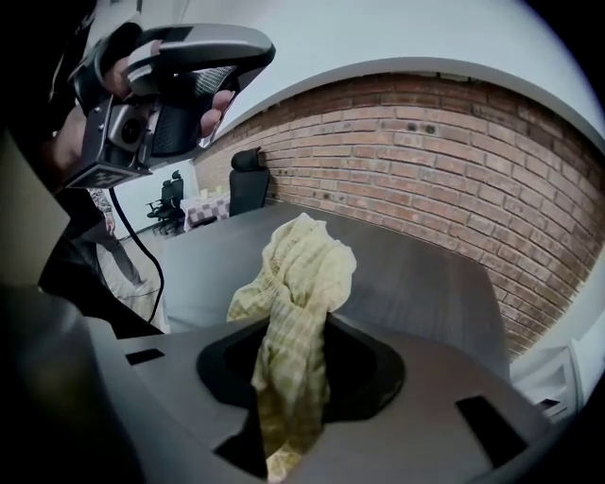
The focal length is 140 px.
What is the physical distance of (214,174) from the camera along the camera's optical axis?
1.86 metres

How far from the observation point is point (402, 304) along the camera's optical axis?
261mm

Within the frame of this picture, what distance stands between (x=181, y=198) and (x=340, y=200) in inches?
120.59

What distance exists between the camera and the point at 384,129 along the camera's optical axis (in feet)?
1.43

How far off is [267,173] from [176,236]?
670 mm

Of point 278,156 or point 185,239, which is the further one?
point 278,156

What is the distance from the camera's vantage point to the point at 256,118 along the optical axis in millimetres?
870

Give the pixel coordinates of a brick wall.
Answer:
[444,161]

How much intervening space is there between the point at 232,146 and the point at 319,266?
1714mm

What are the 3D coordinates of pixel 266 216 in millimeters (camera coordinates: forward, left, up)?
(753, 194, 152)

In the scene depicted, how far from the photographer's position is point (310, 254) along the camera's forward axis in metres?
0.11

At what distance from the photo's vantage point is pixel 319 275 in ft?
0.34

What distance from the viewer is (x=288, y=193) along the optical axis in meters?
0.95

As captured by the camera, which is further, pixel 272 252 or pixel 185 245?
pixel 185 245

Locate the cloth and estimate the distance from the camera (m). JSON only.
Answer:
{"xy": [303, 268], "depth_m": 0.107}

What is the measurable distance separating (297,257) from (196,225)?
4.270 feet

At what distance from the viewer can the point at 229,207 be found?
4.048ft

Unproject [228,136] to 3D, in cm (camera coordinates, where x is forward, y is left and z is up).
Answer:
(123.4, 79.5, 116.2)

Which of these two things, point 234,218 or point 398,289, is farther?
point 234,218

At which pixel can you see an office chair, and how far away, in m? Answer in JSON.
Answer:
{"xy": [248, 180], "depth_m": 1.004}
